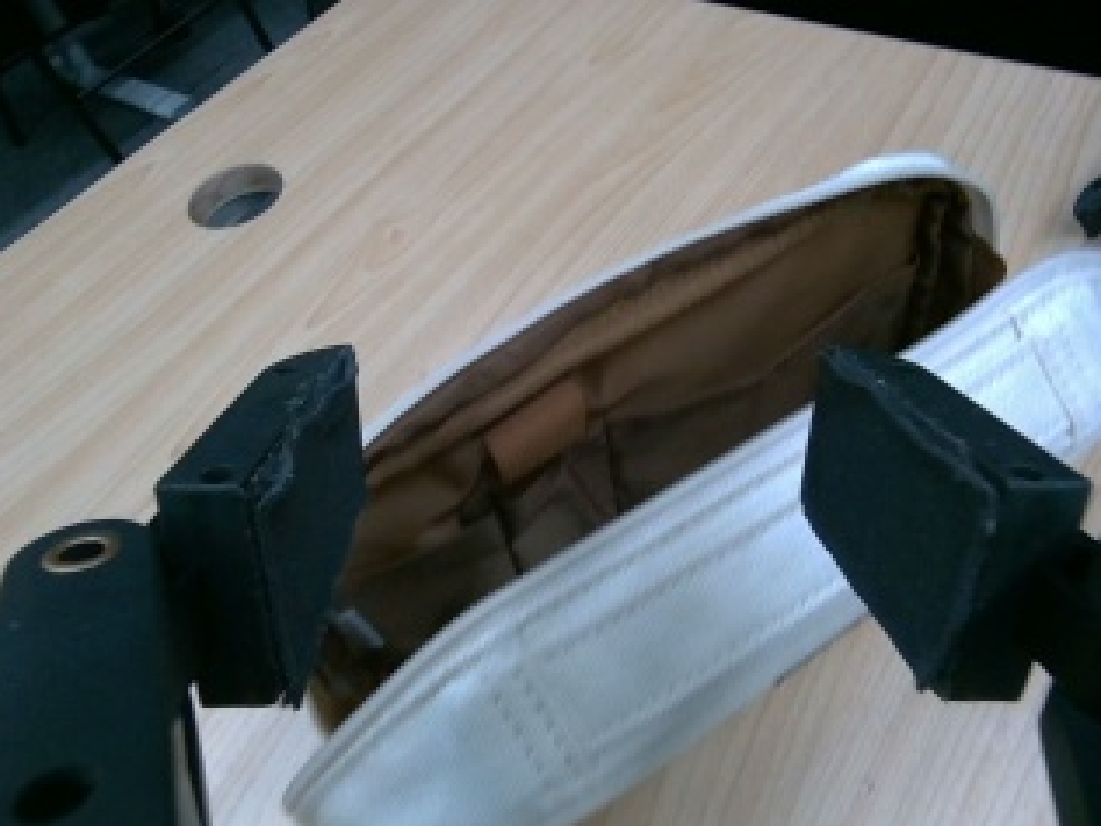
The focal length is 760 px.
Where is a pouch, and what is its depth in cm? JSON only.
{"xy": [594, 583], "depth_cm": 12.6}
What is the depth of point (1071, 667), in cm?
6.8
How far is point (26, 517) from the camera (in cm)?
28.2
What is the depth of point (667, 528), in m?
0.130
